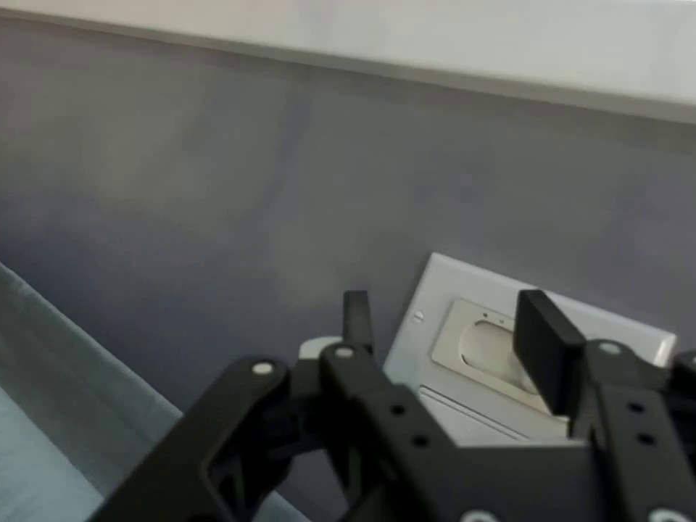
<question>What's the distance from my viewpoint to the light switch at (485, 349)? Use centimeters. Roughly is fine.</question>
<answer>24</answer>
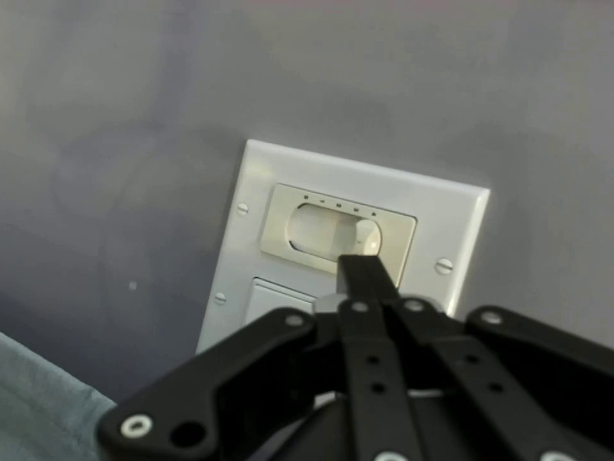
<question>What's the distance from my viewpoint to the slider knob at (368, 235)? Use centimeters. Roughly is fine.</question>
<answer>20</answer>
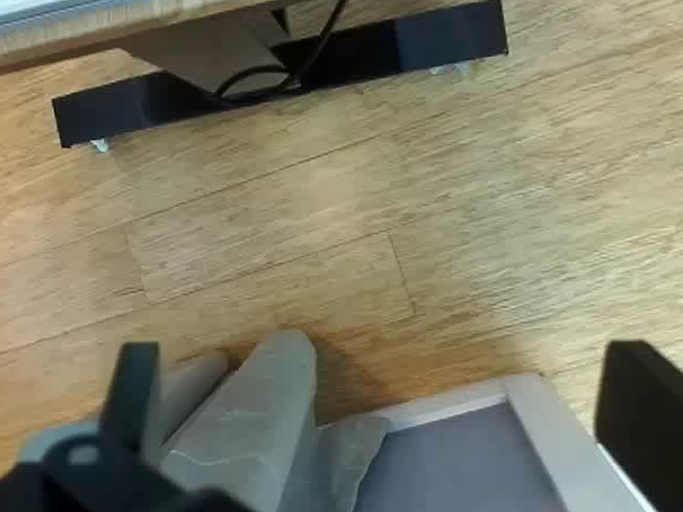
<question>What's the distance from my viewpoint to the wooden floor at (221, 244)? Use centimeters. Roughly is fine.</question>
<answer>112</answer>
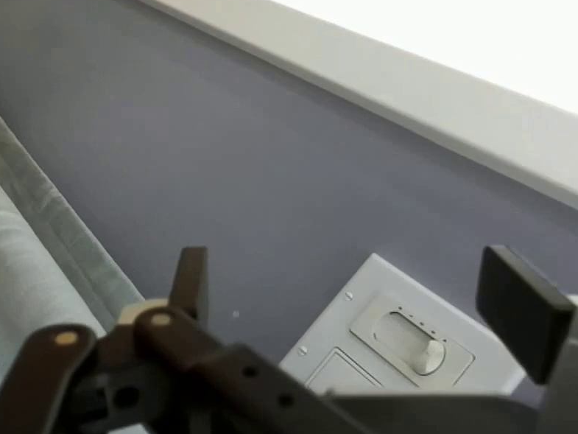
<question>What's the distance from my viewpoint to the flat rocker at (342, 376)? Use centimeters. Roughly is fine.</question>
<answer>33</answer>
